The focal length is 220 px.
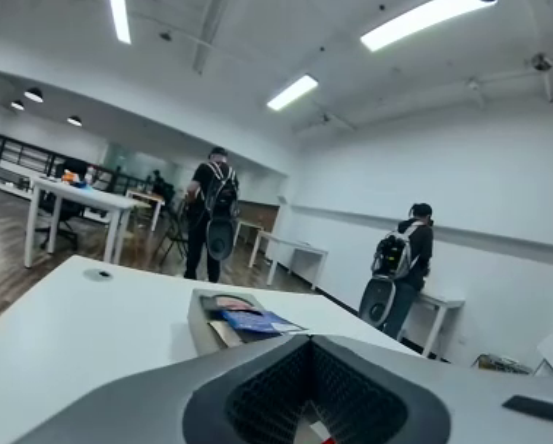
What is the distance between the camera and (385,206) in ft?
9.081

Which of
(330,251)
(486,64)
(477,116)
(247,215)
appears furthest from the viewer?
(247,215)

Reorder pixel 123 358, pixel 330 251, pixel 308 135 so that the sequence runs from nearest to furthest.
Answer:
pixel 123 358 → pixel 330 251 → pixel 308 135

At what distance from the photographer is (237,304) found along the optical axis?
323 millimetres

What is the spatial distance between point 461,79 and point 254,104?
3790mm

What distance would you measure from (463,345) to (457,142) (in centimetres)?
226.2

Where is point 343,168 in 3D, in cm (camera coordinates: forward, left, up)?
(370.2, -116.3, 94.7)

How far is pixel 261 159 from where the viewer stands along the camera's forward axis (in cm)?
468.0

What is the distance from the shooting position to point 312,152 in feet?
15.472

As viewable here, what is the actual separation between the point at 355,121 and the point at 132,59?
426.3 centimetres

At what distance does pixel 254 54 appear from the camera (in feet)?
10.037

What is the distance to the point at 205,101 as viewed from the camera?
13.173 feet

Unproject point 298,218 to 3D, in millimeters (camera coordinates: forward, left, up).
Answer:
(4735, -468, 80)

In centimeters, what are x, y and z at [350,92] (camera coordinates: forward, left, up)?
(306.3, -111.7, 204.8)

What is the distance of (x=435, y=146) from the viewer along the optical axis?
2.252 metres

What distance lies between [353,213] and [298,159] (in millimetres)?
2290

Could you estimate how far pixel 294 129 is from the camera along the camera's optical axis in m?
4.835

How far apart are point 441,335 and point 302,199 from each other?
138.70 inches

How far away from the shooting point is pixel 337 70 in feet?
8.976

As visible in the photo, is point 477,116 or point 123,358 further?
point 477,116

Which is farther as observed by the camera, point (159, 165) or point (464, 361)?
point (159, 165)

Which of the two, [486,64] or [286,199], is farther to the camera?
[286,199]

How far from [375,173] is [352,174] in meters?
0.499
